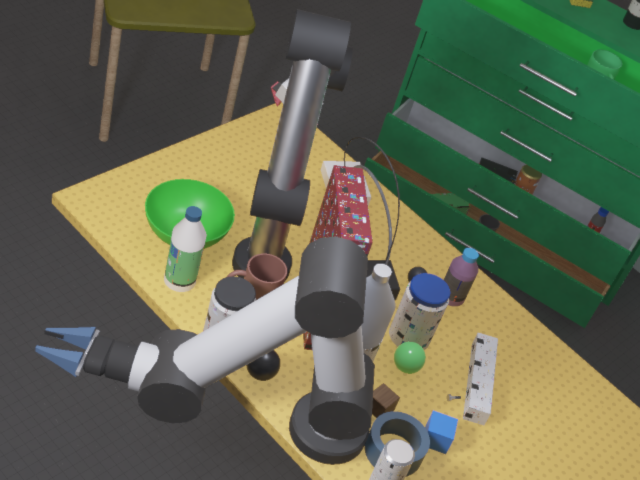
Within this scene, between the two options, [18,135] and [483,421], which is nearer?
[483,421]

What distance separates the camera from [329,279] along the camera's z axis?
1.70 metres

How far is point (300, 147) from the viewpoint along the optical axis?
6.749 feet

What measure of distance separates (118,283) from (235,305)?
121.3 cm

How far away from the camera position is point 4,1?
3921 mm

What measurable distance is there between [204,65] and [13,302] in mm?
1237

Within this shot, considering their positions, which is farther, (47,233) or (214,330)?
(47,233)

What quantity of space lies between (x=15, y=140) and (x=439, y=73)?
4.285ft

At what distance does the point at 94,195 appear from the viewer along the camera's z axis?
230.0cm

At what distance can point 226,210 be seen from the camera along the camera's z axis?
7.505 ft

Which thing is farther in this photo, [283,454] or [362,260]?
[283,454]

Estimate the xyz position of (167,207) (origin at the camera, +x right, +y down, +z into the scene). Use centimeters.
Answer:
(-31.0, -6.6, 229.7)

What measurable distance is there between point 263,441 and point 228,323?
1.13 meters

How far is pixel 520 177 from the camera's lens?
3.43 meters

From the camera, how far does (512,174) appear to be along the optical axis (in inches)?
136.60

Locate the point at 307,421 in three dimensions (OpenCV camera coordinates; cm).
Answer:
(-2.2, 31.9, 198.0)

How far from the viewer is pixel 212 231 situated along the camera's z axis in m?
2.29

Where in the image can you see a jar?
(420,310)
